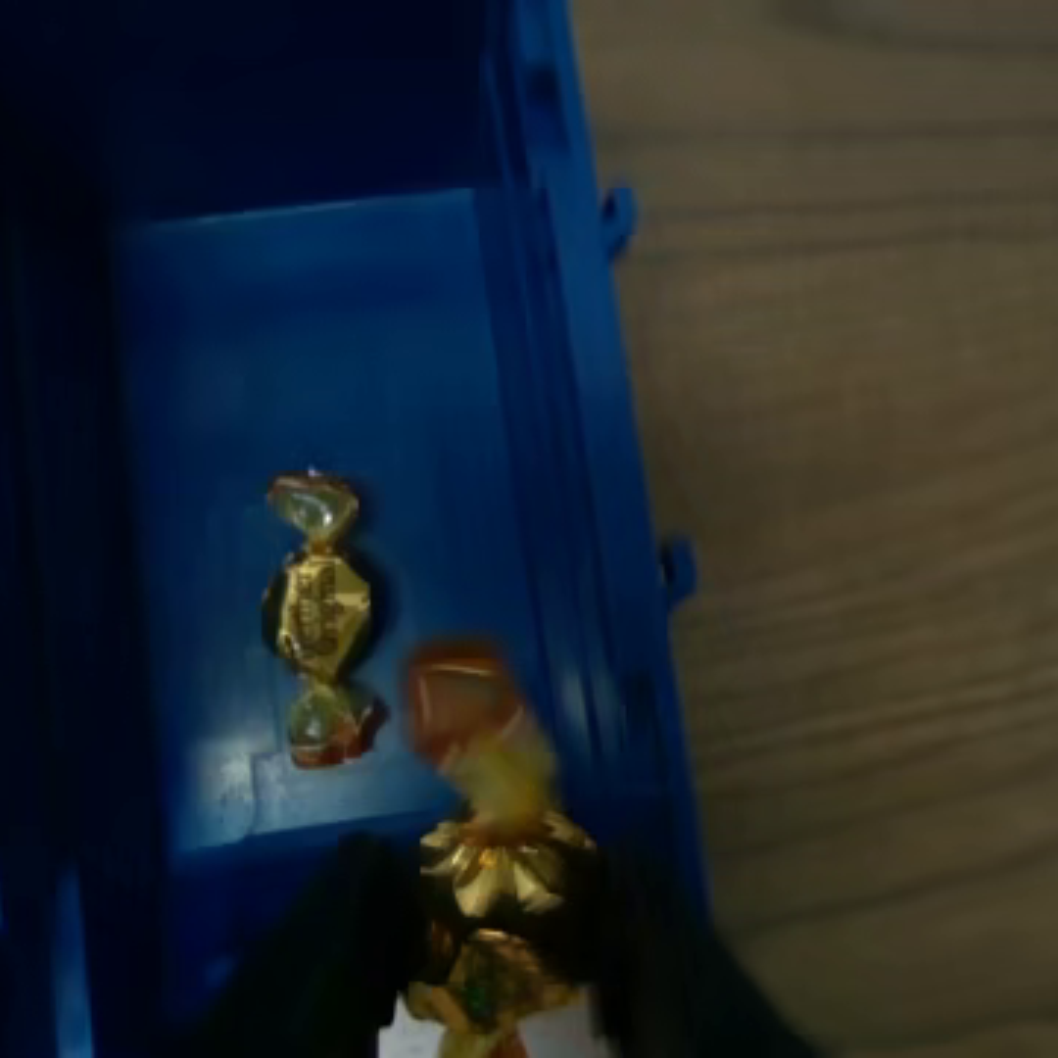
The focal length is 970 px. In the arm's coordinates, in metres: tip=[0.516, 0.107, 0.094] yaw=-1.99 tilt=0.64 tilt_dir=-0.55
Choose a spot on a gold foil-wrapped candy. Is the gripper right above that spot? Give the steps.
Gold foil-wrapped candy: at (321, 589)
Spot straight below the gripper: (523, 833)
Gap right in the image ≈ -0.032 m
Gap up in the image ≈ 0.033 m
Image right, in the arm's axes = (cos(yaw), sin(yaw)) = (cos(-1.99), sin(-1.99)) = (-0.407, -0.913)
Image up, in the arm's axes = (-sin(yaw), cos(yaw)) = (0.913, -0.407)
Move = gap right × image right + gap up × image up = -0.032 × (-0.407, -0.913) + 0.033 × (0.913, -0.407) = (0.043, 0.016) m
Goal = tip + move = (0.516, 0.107) + (0.043, 0.016) = (0.559, 0.123) m
Length of the move = √(0.043² + 0.016²) = 0.046 m
Lined up (within 0.02 m)? 0.046 ≥ 0.02, so no
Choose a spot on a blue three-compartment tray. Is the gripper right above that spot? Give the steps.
Blue three-compartment tray: at (124, 254)
Spot straight below the gripper: (523, 833)
Gap right in the image ≈ -0.080 m
Gap up in the image ≈ 0.105 m
Image right, in the arm's axes = (cos(yaw), sin(yaw)) = (cos(-1.99), sin(-1.99)) = (-0.407, -0.913)
Image up, in the arm's axes = (-sin(yaw), cos(yaw)) = (0.913, -0.407)
Move = gap right × image right + gap up × image up = -0.080 × (-0.407, -0.913) + 0.105 × (0.913, -0.407) = (0.128, 0.030) m
Goal = tip + move = (0.516, 0.107) + (0.128, 0.030) = (0.644, 0.137) m
Length of the move = √(0.128² + 0.030²) = 0.131 m
Lined up (within 0.02 m)? 0.131 ≥ 0.02, so no
